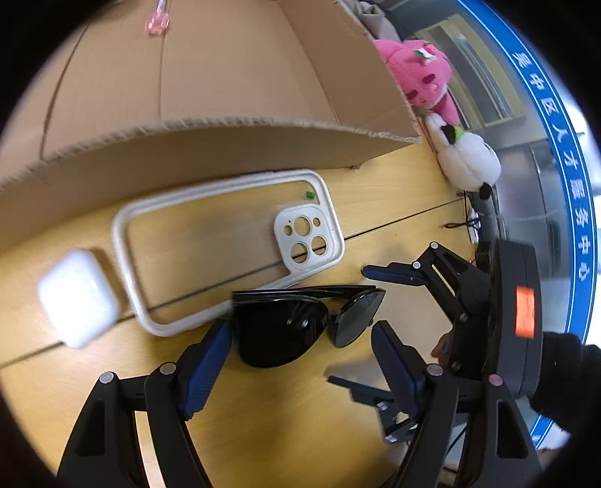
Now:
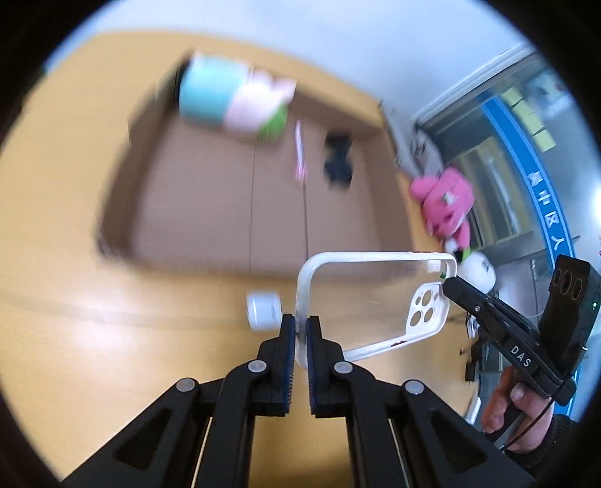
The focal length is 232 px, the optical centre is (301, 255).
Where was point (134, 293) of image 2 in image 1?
out of view
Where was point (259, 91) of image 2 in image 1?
out of view
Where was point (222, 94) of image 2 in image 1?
out of view
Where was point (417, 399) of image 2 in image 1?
on the gripper
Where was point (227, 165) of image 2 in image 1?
out of view
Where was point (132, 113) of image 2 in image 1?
out of view
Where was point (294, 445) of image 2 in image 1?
out of view
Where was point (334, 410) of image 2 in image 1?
on the gripper
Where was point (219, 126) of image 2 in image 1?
out of view
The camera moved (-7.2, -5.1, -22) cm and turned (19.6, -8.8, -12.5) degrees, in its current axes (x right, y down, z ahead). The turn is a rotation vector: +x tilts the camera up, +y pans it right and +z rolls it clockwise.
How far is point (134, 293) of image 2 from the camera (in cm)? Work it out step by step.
Match in image 1: out of view, so can't triangulate
Depth ≈ 23.5 cm
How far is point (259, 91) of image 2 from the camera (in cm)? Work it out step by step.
Match in image 1: out of view, so can't triangulate
Depth ≈ 29.8 cm
